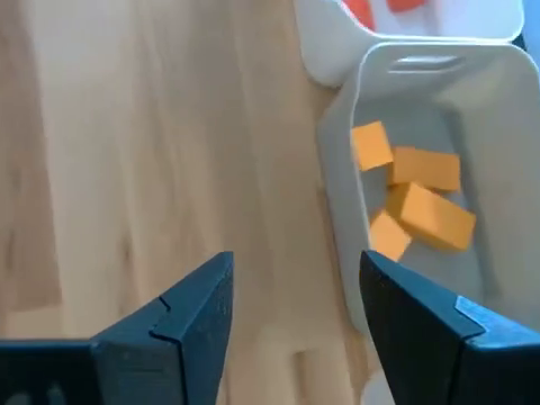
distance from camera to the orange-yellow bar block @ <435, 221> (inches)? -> 10.3 inches
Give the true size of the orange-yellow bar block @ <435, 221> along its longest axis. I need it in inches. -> 2.6 inches
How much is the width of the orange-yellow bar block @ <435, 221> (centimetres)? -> 3.5 centimetres
